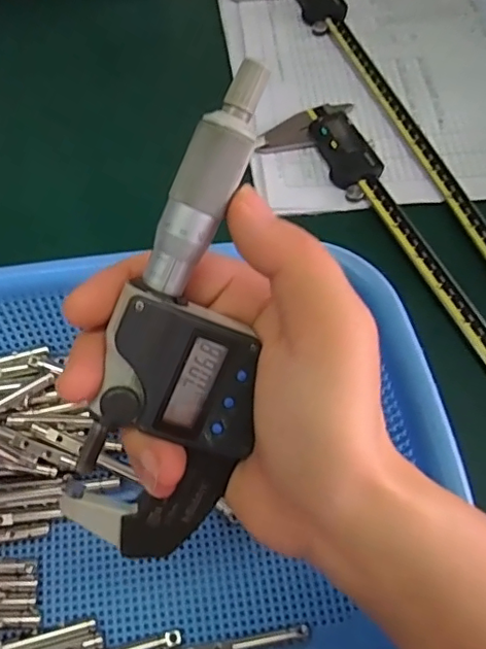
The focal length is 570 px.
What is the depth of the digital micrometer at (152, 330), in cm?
17.9
